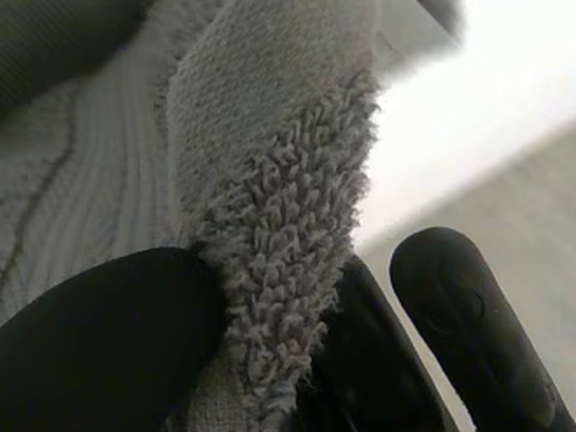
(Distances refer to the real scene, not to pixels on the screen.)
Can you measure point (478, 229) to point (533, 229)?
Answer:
4.9 cm
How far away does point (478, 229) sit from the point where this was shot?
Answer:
66.8 cm
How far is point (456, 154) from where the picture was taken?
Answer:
52.7 cm
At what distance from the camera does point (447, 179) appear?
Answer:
57.0 cm
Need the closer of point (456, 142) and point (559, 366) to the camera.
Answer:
Point (456, 142)
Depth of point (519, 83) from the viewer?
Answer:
46.5 cm
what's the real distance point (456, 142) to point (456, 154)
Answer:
2.5 cm
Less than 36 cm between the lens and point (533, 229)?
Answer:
No
